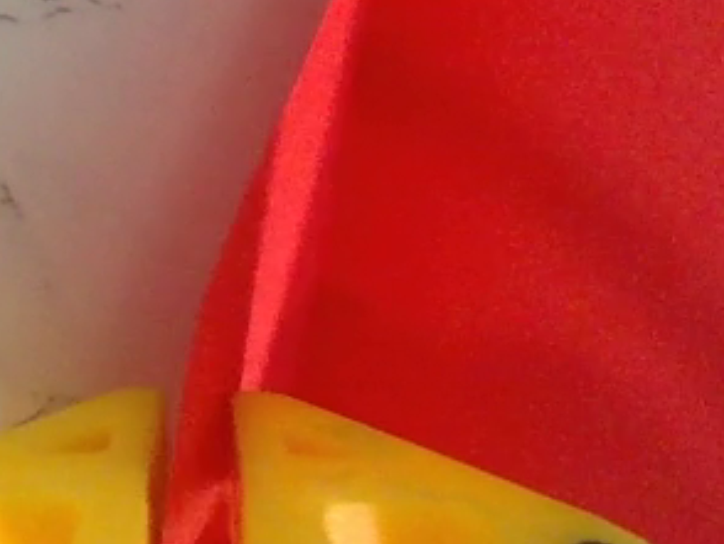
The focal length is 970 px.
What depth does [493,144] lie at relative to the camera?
0.11 metres

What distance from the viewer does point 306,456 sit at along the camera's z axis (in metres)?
0.08

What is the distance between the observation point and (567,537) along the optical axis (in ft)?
0.23

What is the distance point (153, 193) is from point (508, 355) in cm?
4.6

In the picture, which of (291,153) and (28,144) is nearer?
(28,144)

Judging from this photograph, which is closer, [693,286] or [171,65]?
[171,65]

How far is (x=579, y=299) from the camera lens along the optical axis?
0.11 metres

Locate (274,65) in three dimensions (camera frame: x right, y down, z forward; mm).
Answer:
(-9, -21, 99)

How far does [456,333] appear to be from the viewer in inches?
4.52

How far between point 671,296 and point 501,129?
0.083ft

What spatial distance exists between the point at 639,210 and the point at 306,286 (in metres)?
0.04

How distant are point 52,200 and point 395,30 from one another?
0.04 m

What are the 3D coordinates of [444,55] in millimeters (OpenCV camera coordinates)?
(9, -23, 105)

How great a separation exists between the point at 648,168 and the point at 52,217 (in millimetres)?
63

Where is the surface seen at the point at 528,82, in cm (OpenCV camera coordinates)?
(1.8, -2.1, 10.6)

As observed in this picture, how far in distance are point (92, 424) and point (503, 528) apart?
0.03 meters

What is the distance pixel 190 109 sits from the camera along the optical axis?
0.301ft

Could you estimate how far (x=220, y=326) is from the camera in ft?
0.32

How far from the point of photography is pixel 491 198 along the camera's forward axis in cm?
11.0

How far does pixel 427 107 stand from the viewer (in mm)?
107
